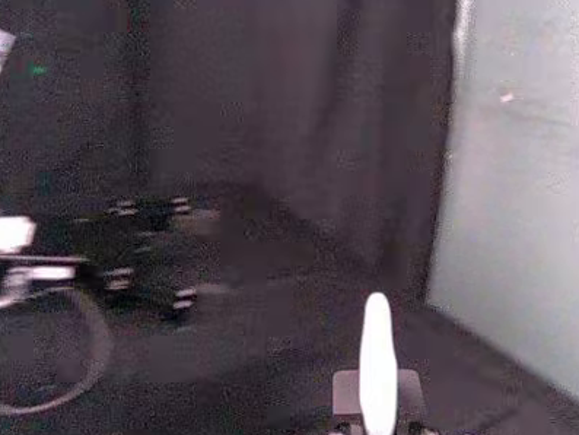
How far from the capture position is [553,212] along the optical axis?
0.785 metres

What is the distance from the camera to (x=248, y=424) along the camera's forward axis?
16.80 inches

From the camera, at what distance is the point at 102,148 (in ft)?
2.763

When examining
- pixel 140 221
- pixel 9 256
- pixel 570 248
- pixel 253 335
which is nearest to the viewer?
pixel 9 256

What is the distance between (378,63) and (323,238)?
1.033 ft

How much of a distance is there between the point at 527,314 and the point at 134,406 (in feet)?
2.041

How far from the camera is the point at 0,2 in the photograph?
71.8 centimetres

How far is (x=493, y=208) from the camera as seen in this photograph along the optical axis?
0.873m

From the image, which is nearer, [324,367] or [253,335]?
[324,367]

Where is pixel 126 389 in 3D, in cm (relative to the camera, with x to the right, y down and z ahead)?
(-12.3, 12.9, 45.6)

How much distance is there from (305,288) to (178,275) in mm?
135

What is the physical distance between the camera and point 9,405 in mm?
432

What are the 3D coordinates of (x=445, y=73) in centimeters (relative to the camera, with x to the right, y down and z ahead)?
(24.4, -22.5, 86.9)

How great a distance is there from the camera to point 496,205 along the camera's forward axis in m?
0.869

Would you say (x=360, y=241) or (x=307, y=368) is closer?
(x=307, y=368)

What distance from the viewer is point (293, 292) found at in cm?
60.6

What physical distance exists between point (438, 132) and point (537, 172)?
6.64 inches

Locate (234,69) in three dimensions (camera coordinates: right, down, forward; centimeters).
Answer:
(-8.2, -22.3, 85.7)

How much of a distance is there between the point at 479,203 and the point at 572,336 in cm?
23.8

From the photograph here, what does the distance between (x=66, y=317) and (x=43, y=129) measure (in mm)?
358

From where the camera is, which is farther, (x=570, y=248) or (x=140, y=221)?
(x=570, y=248)

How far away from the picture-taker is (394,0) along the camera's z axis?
844mm

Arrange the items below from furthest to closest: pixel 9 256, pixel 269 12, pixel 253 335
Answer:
pixel 269 12
pixel 253 335
pixel 9 256
